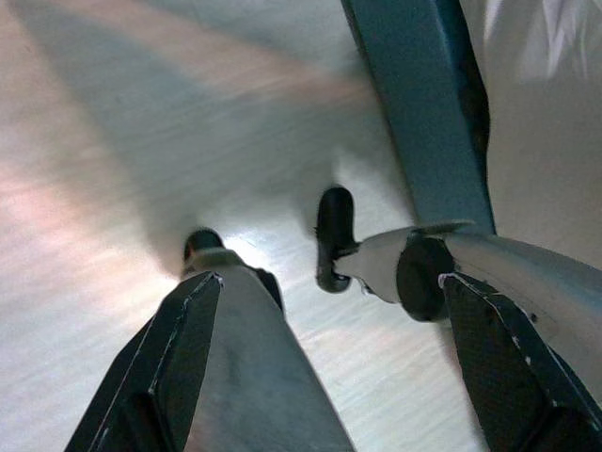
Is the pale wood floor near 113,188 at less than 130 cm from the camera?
yes
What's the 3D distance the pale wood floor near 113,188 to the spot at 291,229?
29.0 cm
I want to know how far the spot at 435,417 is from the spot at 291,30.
85.7 cm
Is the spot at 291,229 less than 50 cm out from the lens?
no
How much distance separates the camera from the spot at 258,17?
It's 61.8 cm away.
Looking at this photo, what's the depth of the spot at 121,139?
About 57.8 cm.
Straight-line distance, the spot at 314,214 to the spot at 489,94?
It comes to 33.6 cm.
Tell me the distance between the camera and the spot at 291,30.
Depth: 63.7 cm.
